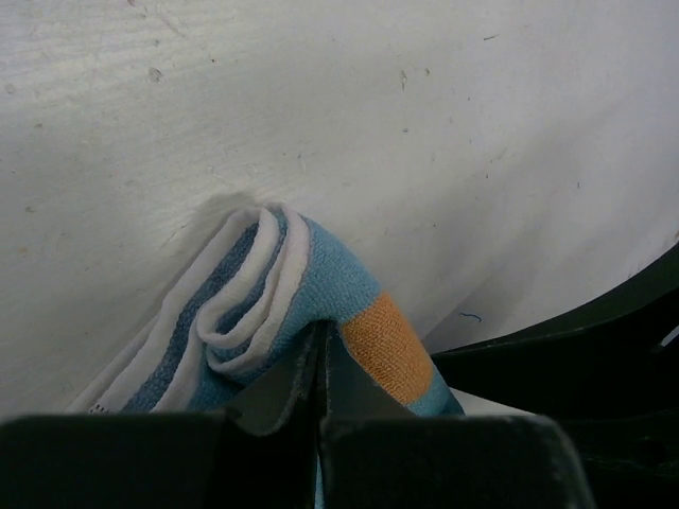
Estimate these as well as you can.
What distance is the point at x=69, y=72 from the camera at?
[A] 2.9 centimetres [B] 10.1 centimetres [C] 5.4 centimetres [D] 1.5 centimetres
[B]
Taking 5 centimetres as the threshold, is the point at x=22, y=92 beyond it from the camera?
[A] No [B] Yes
[B]
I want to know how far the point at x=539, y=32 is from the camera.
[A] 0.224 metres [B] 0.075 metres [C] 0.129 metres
[A]
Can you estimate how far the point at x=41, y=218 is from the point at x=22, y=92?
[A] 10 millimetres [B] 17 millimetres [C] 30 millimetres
[C]
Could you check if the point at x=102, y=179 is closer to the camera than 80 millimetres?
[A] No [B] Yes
[A]
